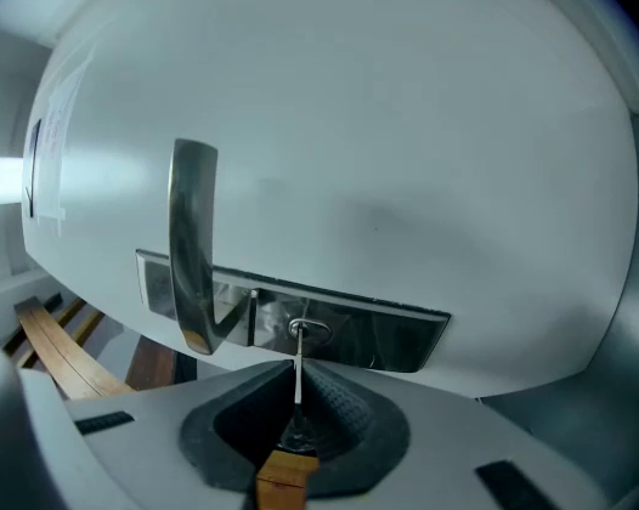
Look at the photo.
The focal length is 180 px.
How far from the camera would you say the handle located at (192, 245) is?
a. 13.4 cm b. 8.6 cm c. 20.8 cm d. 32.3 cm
b
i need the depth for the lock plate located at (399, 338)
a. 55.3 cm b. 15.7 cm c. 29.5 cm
b
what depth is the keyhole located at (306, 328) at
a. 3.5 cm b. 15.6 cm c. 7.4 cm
b
